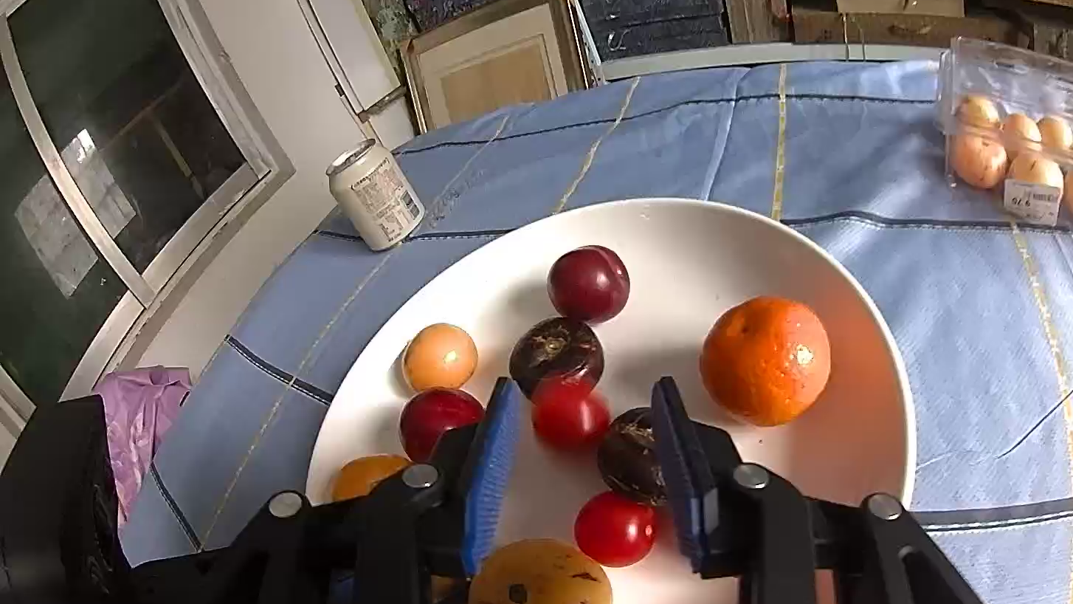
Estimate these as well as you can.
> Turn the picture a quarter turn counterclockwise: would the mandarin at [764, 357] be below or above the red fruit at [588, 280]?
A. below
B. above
B
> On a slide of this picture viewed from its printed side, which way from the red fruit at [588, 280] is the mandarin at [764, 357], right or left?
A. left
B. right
B
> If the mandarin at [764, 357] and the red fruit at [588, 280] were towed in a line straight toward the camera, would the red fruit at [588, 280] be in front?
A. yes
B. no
B
